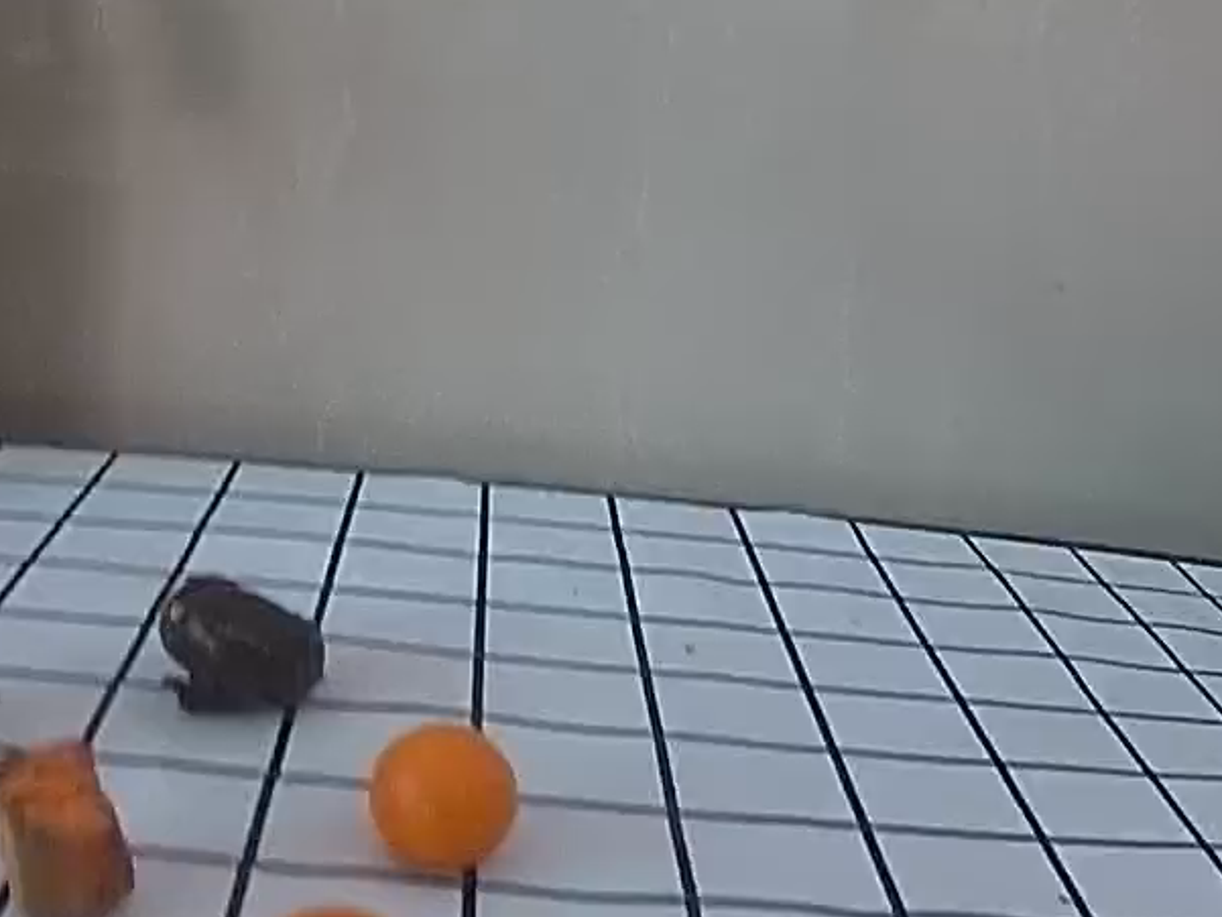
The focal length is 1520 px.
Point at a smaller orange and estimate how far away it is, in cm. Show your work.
Position in the image: (446, 796)
Endpoints: (388, 743), (493, 848)
Size in the image = sqrt((493 - 388)**2 + (848 - 743)**2) = 148 px
Actual size ~ 3.1 cm
Distance = focal length * actual size / size in the image = 1520 * 3.1 / 148 = 31.8 cm
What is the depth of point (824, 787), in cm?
37.7
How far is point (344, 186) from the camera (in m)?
0.572
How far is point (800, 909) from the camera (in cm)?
32.5
